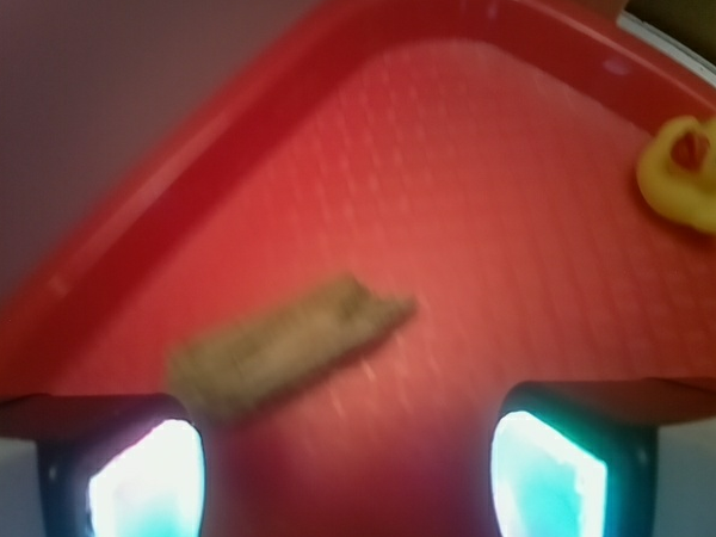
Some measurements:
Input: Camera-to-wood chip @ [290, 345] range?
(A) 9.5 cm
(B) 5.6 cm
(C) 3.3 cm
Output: A
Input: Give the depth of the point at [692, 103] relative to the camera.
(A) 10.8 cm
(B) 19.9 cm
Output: A
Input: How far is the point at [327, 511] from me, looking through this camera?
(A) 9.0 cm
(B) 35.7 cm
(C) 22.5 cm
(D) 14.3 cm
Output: A
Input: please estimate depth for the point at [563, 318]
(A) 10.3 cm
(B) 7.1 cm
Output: A
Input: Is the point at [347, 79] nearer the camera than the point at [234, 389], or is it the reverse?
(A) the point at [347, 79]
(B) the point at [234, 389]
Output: B
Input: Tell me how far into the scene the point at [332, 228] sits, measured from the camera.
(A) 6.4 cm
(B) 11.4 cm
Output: B
